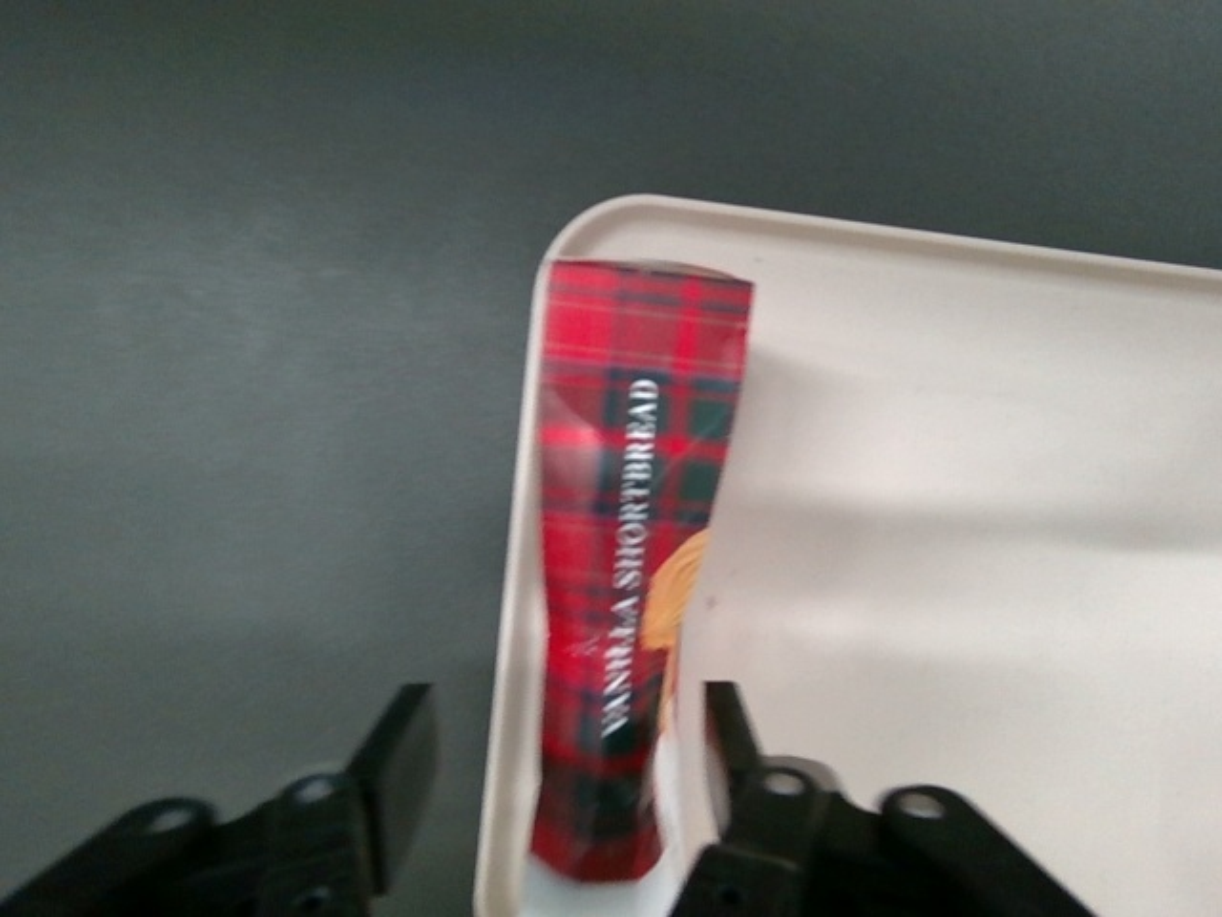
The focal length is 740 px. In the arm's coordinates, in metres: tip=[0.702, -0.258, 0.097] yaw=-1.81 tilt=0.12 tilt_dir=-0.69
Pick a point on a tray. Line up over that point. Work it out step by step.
Tray: at (961, 591)
Where the gripper would land: (561, 705)
Error right in the image: about 0.137 m
Error up in the image: about 0.004 m
Image right, in the arm's axes = (cos(yaw), sin(yaw)) = (cos(-1.81), sin(-1.81)) = (-0.237, -0.972)
Image up, in the arm's axes = (-sin(yaw), cos(yaw)) = (0.972, -0.237)
Move = error right * image right + error up * image up = 0.137 * (-0.237, -0.972) + 0.004 * (0.972, -0.237) = (-0.029, -0.134) m
New position = tip + move = (0.702, -0.258) + (-0.029, -0.134) = (0.673, -0.392) m
Length of the move = sqrt((-0.029)^2 + (-0.134)^2) = 0.137 m
Lined up before the move (within 0.02 m)? 0.137 >= 0.02, so no
